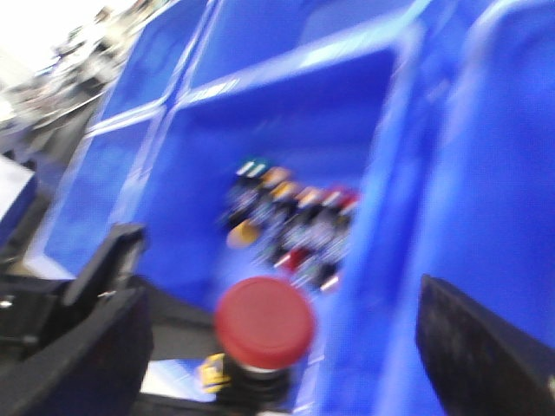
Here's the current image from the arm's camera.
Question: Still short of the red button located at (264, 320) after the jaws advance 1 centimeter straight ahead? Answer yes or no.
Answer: yes

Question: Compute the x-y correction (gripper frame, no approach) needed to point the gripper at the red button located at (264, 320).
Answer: left 0.6 cm; down 2.4 cm

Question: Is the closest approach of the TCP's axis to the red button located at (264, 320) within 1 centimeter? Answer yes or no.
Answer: no

